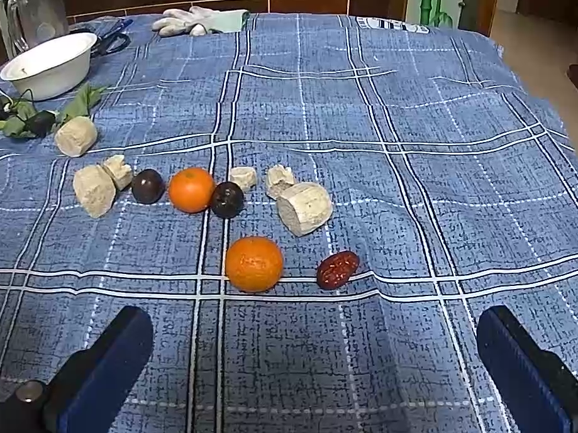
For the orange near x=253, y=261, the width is three centimetres.
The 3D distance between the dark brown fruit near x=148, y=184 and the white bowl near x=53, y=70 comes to twenty-seven centimetres.
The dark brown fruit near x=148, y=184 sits twenty-eight centimetres from the camera.
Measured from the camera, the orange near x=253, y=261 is twenty-two centimetres away.
